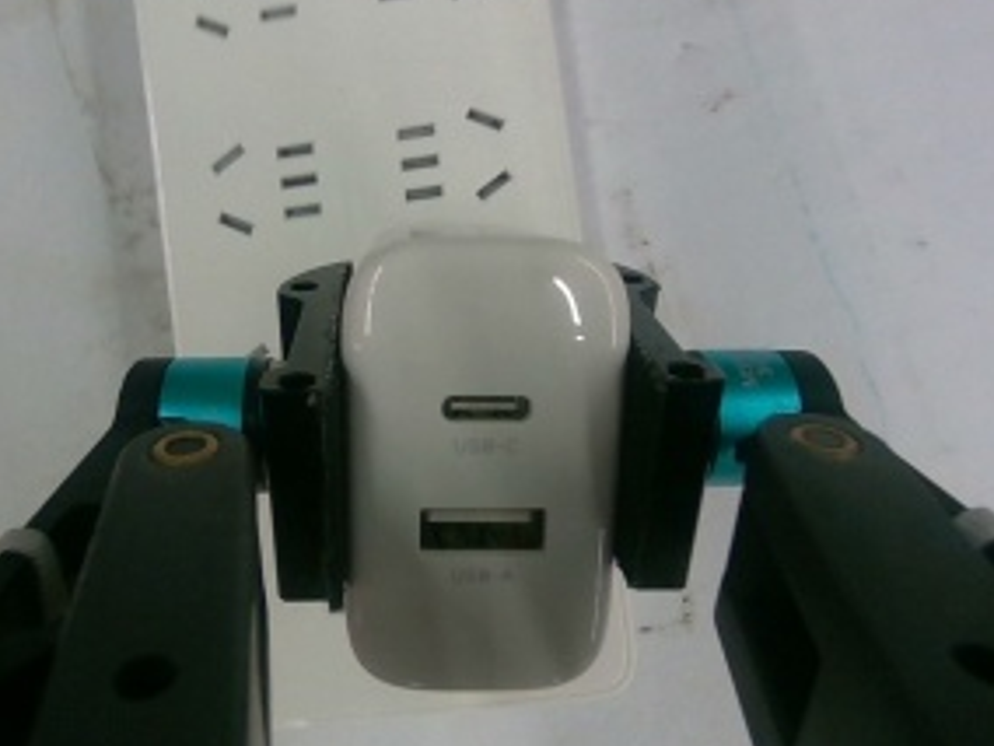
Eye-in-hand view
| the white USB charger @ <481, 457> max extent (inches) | 2.3 |
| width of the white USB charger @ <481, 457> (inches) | 1.3 |
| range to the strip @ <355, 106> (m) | 0.154 |
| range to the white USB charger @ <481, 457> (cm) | 9.4 |
